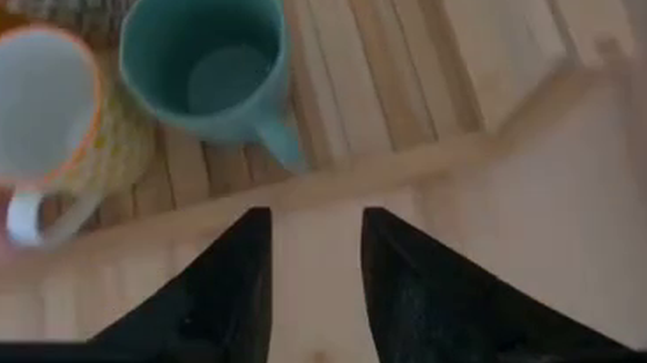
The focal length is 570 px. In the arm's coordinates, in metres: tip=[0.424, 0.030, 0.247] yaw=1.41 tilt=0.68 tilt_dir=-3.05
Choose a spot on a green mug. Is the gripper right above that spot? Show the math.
Green mug: pixel (215, 44)
Spot straight below the gripper: (375, 294)
Offset right in the image: about -0.095 m
Offset up in the image: about 0.161 m
Image right, in the arm's axes = (cos(yaw), sin(yaw)) = (cos(1.41), sin(1.41)) = (0.160, 0.987)
Image up, in the arm's axes = (-sin(yaw), cos(yaw)) = (-0.987, 0.160)
Move = offset right * image right + offset up * image up = -0.095 * (0.160, 0.987) + 0.161 * (-0.987, 0.160) = (-0.174, -0.068) m
New position = tip + move = (0.424, 0.030) + (-0.174, -0.068) = (0.250, -0.038) m
Distance to move = sqrt((-0.174)^2 + (-0.068)^2) = 0.187 m
Lined up (within 0.02 m)? 0.187 >= 0.02, so no
